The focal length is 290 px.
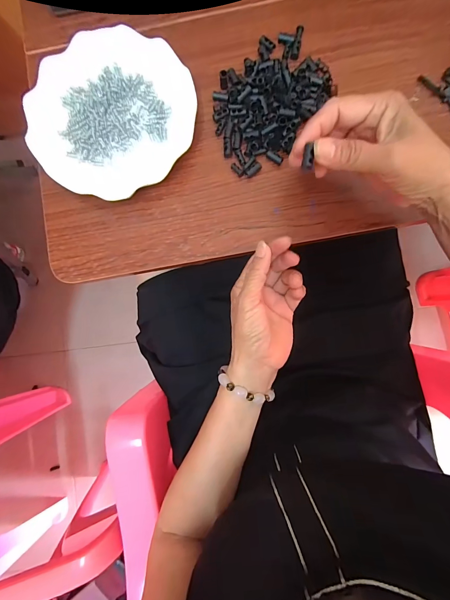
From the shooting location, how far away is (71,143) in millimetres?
325

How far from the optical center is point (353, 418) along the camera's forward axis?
372mm

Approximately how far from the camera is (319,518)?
0.22 m

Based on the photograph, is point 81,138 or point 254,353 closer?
point 254,353

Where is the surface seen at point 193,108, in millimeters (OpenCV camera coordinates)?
(-34, -206, 313)

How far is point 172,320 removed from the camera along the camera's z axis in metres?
0.41

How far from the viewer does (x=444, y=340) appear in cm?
78.0

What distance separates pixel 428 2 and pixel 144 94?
13.14 inches

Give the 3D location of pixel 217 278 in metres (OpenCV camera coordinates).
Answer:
(-0.010, -0.030, 0.395)

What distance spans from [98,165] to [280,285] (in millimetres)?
243

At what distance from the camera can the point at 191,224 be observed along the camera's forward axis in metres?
0.33

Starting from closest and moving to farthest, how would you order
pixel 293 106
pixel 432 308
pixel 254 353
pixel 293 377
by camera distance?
pixel 254 353
pixel 293 106
pixel 293 377
pixel 432 308

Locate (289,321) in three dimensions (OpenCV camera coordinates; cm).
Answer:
(7.2, 2.4, 32.3)

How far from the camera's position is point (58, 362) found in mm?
1099

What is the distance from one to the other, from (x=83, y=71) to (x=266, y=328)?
1.144 feet

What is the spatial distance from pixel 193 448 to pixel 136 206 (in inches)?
10.89

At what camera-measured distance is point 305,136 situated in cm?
23.0

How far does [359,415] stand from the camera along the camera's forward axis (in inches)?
14.83

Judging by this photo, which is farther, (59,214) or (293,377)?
(293,377)

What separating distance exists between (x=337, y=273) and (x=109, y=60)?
1.224ft

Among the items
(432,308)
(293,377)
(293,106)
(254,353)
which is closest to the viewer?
(254,353)

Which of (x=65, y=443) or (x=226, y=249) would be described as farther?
(x=65, y=443)

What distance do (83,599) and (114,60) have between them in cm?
76.7
